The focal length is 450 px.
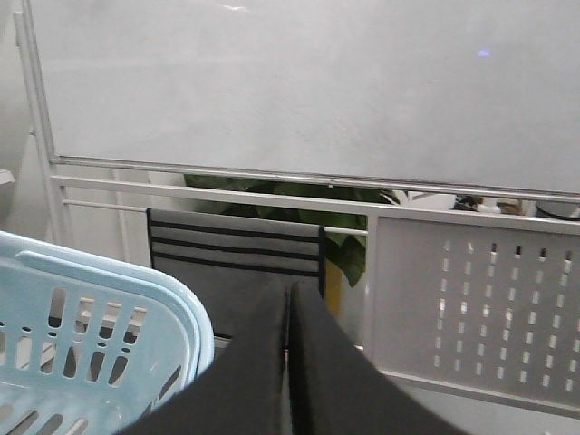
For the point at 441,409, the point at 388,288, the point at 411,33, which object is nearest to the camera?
the point at 411,33

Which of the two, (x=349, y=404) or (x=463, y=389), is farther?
(x=463, y=389)

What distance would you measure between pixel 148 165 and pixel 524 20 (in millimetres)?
747

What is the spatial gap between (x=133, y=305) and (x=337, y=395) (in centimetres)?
24.7

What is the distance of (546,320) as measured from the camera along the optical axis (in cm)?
81.8

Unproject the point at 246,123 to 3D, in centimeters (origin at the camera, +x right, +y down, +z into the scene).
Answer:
(-8.0, -15.8, 87.5)

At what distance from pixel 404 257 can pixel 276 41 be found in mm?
471

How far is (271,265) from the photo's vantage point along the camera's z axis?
3.068 ft

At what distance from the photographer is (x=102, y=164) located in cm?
100.0

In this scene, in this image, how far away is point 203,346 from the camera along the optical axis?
0.263m

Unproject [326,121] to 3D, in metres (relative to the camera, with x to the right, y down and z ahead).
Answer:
(0.072, -0.153, 0.829)

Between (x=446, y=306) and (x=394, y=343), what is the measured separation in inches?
5.47

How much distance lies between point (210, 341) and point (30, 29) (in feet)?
3.131

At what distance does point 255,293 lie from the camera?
3.177ft

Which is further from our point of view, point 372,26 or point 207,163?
point 207,163

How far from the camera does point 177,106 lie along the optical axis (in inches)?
35.76

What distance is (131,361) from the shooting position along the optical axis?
1.028ft

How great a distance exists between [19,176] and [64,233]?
0.602 m

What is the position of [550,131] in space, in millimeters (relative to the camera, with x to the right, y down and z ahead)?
(426, -118, 729)

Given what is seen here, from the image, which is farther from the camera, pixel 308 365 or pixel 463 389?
pixel 463 389

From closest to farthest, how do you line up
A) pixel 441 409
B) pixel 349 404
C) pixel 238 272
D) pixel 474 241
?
1. pixel 349 404
2. pixel 474 241
3. pixel 238 272
4. pixel 441 409

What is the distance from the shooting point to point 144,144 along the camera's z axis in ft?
3.140

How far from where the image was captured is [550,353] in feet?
2.736
